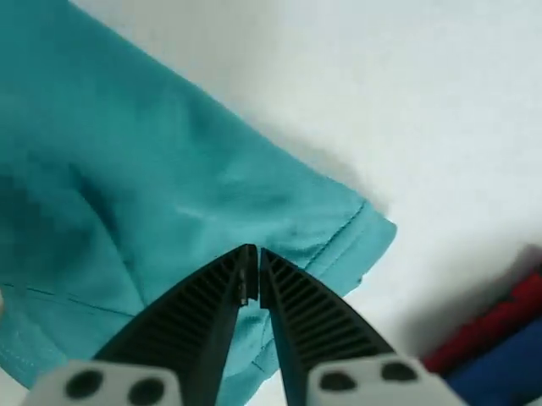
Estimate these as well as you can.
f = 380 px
How far from the camera would you say the point at (x=236, y=13) is?
The image puts the point at (x=236, y=13) at a depth of 16.9 cm.
Guess how far the point at (x=225, y=20) is from the lens.
Looking through the camera, the point at (x=225, y=20) is about 17.0 cm away.
How far into the scene is the point at (x=427, y=351), counting from the camera?
From the lens, the point at (x=427, y=351) is about 22.1 cm away.
How far away from the viewer does the point at (x=106, y=283) sit?
The distance between the lens and the point at (x=106, y=283) is 19.5 cm.
From the camera's viewpoint, is the point at (x=57, y=299) closer in than the point at (x=120, y=64)?
No
So how far away from us is the point at (x=186, y=101) in this picture?
The image puts the point at (x=186, y=101) at a depth of 17.5 cm.
